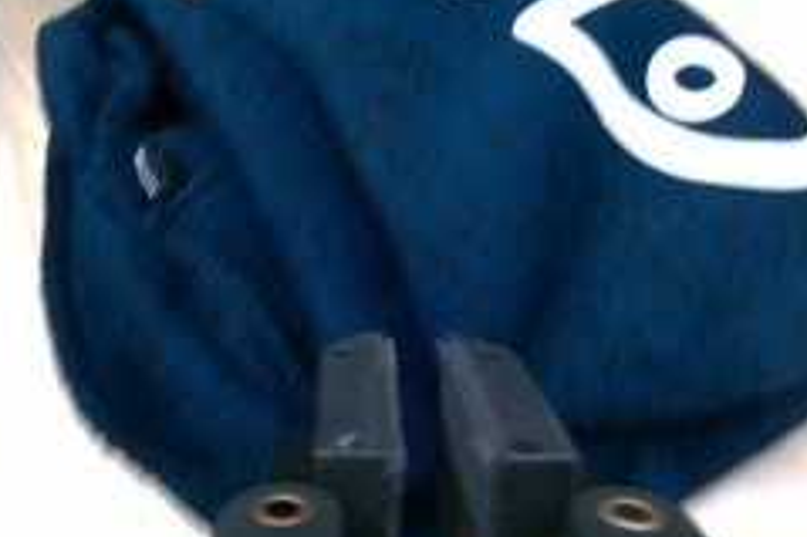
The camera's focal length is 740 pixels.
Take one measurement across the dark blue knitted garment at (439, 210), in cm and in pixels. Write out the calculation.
Real size: about 16.8 cm
Endpoints: (106, 433), (712, 28)
Apparent size = sqrt((712 - 106)^2 + (433 - 28)^2) = 729 px
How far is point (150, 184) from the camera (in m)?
0.162
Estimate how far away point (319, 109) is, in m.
0.157
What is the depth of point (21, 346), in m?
0.208
